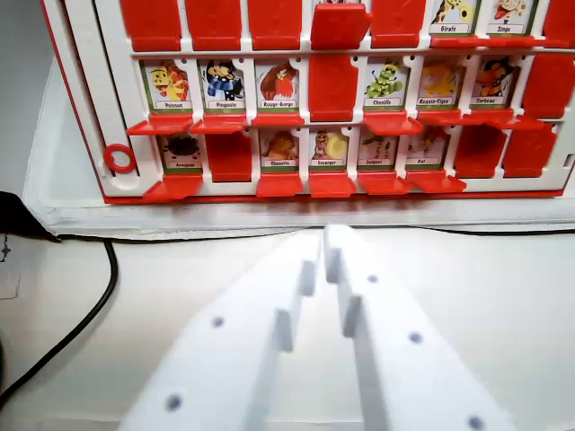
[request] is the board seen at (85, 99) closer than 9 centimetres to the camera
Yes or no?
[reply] No
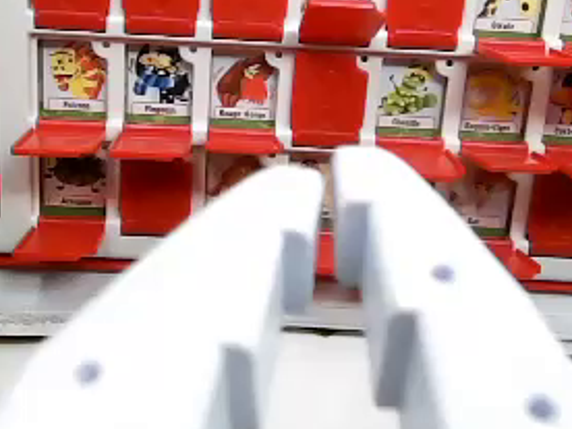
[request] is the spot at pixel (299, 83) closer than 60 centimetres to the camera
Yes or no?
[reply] Yes
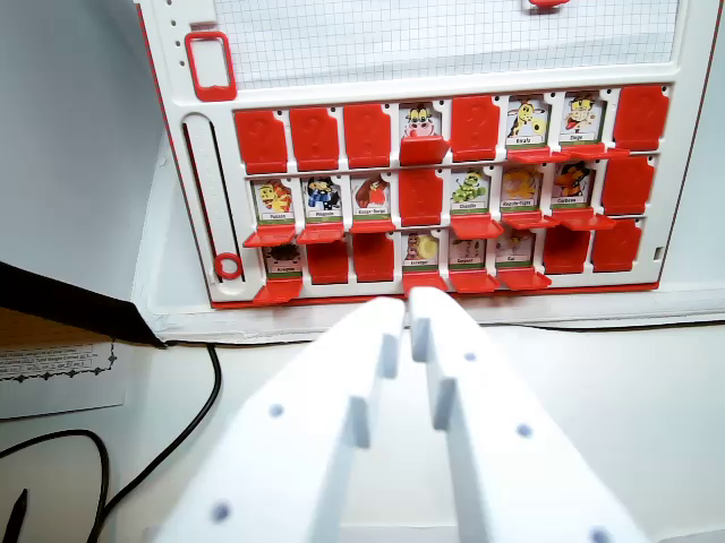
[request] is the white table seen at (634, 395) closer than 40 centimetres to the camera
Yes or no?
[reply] Yes
